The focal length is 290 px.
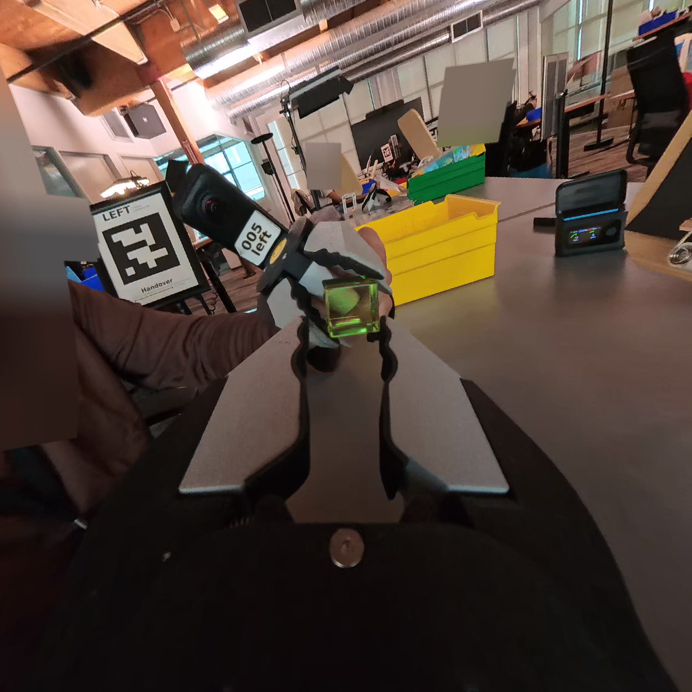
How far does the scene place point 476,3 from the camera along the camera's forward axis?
4.914m

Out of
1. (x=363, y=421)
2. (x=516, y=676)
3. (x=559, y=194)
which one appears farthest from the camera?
(x=559, y=194)

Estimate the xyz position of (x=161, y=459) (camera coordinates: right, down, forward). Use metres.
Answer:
(-0.043, 0.027, 0.068)

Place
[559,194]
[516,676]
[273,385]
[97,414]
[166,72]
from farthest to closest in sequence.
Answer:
[166,72] → [559,194] → [97,414] → [273,385] → [516,676]

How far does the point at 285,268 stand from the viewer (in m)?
0.229

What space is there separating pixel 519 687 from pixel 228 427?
2.71 inches

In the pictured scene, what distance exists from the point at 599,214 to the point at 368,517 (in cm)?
45.8

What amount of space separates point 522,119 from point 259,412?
5.155m

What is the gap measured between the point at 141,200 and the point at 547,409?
96.7cm

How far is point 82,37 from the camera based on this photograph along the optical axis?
132.70 inches

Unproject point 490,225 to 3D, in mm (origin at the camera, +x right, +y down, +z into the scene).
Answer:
(195, -162, 398)

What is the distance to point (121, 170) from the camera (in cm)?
451.0

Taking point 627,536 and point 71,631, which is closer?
point 71,631

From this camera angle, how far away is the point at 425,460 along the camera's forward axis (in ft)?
0.224

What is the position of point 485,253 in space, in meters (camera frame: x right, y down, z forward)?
(0.200, -0.131, 0.420)

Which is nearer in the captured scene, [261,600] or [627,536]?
[261,600]

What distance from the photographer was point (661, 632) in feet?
0.399

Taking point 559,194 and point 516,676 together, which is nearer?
point 516,676

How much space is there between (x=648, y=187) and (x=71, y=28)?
5.055m

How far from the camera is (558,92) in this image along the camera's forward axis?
1359mm

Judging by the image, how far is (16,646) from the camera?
239 mm

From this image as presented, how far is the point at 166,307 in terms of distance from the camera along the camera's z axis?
0.814 m

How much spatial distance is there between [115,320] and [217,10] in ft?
16.964
